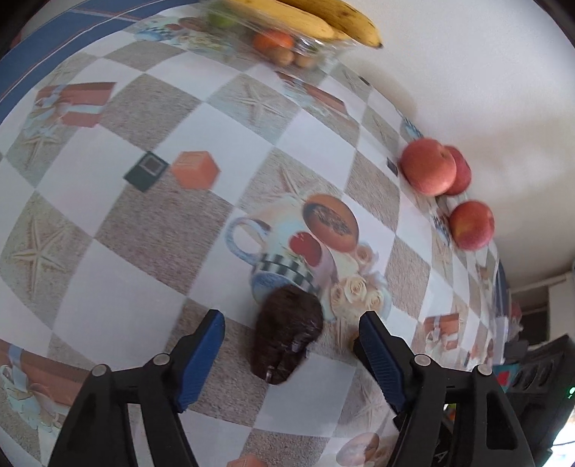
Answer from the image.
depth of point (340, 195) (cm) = 18.5
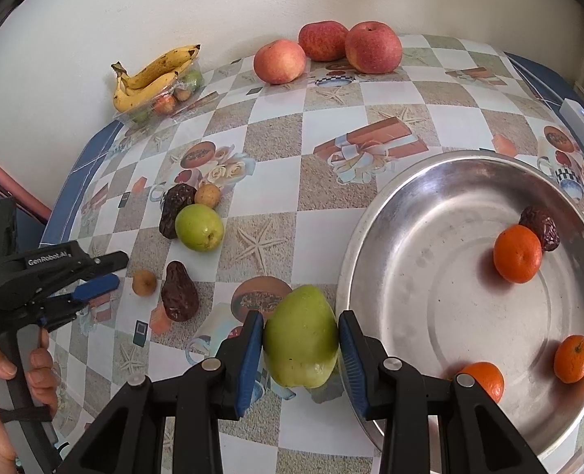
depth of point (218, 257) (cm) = 21.1
